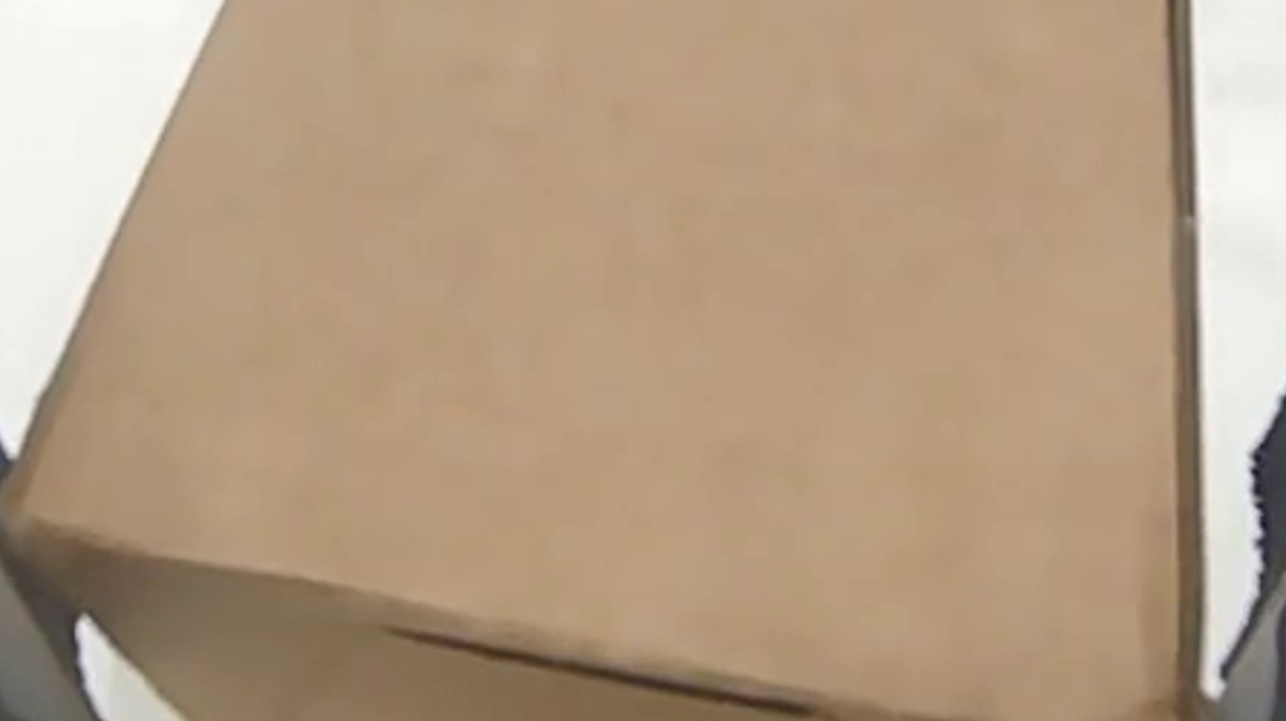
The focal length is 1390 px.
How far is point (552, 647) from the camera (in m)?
0.09
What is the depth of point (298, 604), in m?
0.09
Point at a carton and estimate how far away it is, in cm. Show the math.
Pixel: (664, 237)
Edges: (125, 213), (1194, 390)
Size in pixels = √((1194 − 125)² + (390 − 213)²) = 1084 px
True size ≈ 8.0 cm
Distance = focal length × true size / size in pixels = 1390 × 8.0 / 1084 = 10.3 cm
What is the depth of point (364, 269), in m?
0.10
